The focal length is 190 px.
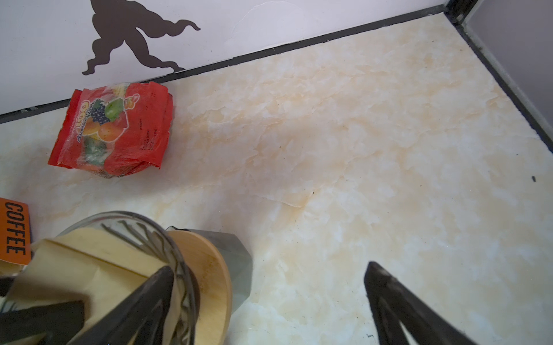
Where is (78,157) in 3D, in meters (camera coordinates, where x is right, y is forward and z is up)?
(-0.284, 0.290, 0.009)

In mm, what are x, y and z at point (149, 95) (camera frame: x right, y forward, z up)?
(-186, 304, 100)

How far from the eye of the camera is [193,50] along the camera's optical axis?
384 millimetres

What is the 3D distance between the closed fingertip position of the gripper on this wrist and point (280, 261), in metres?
0.158

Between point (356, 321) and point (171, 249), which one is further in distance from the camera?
point (356, 321)

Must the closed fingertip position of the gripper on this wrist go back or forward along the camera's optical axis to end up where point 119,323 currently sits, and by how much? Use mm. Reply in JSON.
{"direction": "back", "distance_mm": 32}

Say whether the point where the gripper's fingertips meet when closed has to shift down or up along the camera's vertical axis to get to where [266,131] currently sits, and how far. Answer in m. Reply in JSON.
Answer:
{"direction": "up", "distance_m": 0.099}

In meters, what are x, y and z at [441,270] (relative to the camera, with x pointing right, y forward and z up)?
(0.190, 0.212, -0.111)

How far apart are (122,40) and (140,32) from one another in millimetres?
37

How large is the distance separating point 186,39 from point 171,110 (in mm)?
139

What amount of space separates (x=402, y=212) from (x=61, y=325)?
1.016ft

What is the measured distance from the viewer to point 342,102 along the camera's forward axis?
12.07 inches

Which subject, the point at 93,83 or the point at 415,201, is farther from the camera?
the point at 93,83

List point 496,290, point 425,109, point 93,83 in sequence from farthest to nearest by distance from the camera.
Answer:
1. point 93,83
2. point 425,109
3. point 496,290

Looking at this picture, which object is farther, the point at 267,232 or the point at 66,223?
the point at 66,223

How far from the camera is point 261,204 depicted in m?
0.267

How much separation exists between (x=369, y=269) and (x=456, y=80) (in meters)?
0.350

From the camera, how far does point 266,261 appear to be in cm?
24.1

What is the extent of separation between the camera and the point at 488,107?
0.885 ft

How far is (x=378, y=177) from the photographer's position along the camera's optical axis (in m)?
0.257

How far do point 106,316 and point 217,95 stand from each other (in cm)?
32.9

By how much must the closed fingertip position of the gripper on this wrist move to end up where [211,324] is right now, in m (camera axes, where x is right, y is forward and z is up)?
(-0.038, 0.041, -0.055)

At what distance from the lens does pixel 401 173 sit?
0.255 metres

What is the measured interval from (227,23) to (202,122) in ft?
0.596

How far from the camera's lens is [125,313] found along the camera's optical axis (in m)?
0.066

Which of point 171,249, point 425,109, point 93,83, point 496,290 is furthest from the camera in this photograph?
point 93,83

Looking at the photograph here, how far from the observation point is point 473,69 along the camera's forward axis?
295 mm
